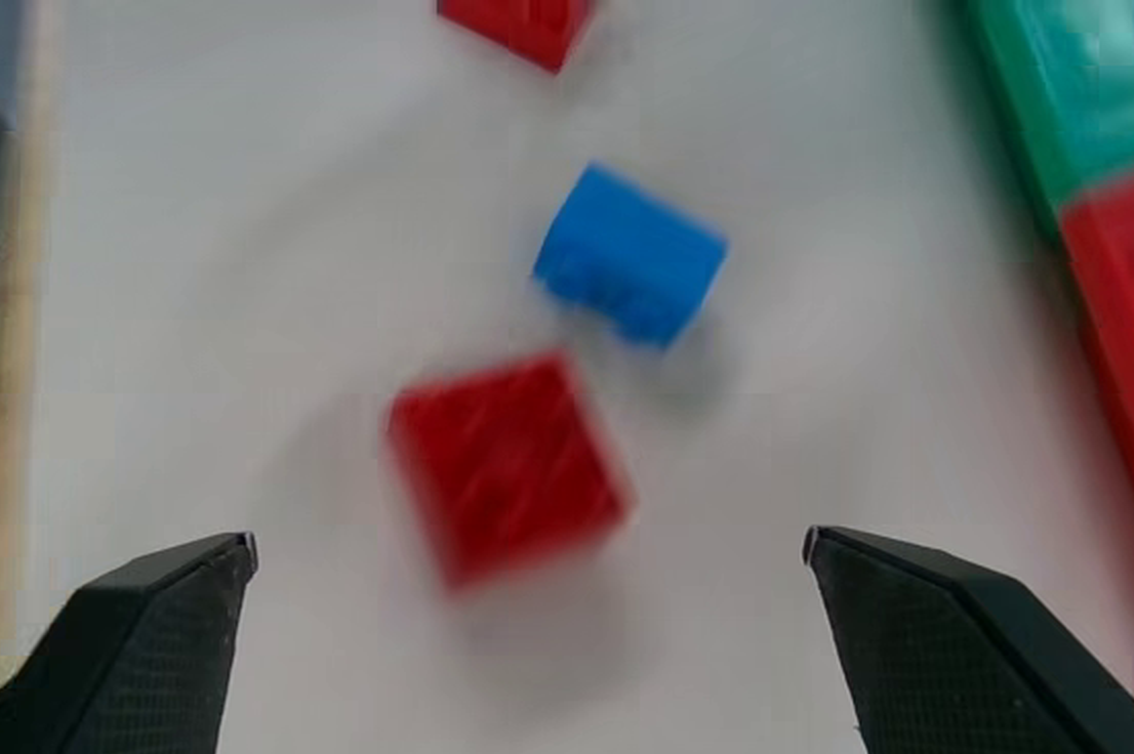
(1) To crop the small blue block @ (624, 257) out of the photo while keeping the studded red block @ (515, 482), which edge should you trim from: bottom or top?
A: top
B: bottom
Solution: A
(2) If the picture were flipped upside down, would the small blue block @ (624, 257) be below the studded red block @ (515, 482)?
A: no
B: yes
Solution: B
